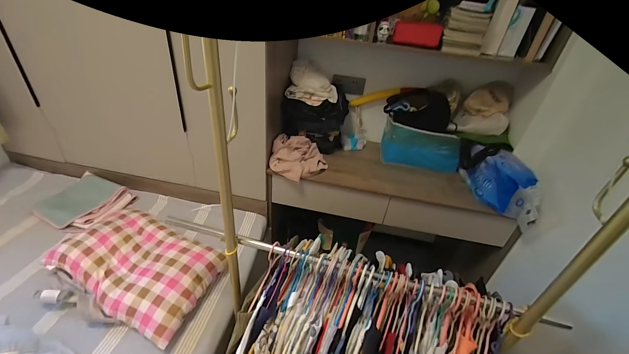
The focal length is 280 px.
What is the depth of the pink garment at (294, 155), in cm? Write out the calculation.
Edges: (268, 165), (327, 165)
Real span: about 28.2 cm
Apparent span = 327 - 268 = 59 px
Distance = focal length * real span / apparent span = 280 * 28.2 / 59 = 133.8 cm
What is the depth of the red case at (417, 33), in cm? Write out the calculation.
Edges: (393, 29), (442, 37)
Real span: about 20.0 cm
Apparent span = sqrt((442 - 393)^2 + (37 - 29)^2) = 50 px
Distance = focal length * real span / apparent span = 280 * 20.0 / 50 = 112.0 cm
